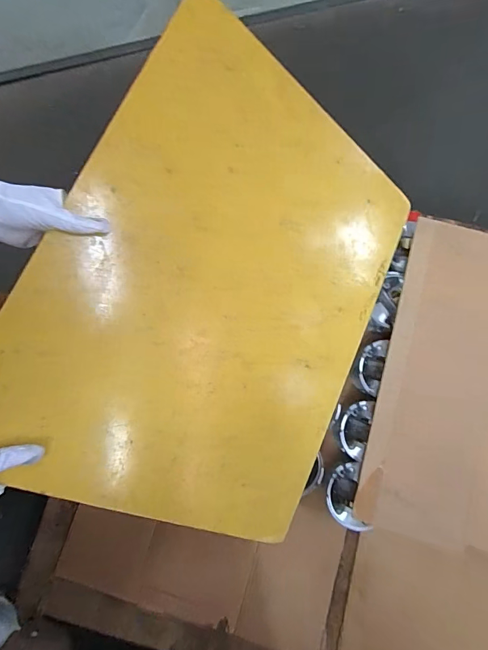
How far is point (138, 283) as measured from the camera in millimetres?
499

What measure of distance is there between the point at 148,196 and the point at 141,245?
63 mm

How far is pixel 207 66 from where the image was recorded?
1.718ft

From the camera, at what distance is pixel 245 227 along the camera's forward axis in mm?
572

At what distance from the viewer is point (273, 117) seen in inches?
22.79

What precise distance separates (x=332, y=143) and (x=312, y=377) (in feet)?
1.295

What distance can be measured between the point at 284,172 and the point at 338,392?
0.372 m

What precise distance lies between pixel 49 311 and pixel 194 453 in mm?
268

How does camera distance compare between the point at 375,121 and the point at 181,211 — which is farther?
the point at 375,121

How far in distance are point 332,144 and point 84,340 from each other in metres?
0.498

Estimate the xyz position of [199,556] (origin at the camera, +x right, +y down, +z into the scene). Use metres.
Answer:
(-0.092, 0.488, 0.812)

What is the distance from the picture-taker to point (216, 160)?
545mm

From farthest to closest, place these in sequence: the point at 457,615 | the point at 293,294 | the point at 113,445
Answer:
the point at 457,615, the point at 293,294, the point at 113,445

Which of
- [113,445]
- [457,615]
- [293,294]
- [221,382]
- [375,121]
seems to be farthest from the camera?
[375,121]

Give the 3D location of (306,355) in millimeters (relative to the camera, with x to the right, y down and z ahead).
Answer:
(104, 51, 629)

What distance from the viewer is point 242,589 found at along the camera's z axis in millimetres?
776

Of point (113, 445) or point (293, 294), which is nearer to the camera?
point (113, 445)

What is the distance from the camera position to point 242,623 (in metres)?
0.745

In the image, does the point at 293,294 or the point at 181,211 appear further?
the point at 293,294

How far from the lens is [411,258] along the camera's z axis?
2.456 ft

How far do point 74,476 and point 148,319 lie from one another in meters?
0.209

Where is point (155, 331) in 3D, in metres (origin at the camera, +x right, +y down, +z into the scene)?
(-0.114, 0.008, 0.510)

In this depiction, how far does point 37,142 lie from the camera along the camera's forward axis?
4.154 ft
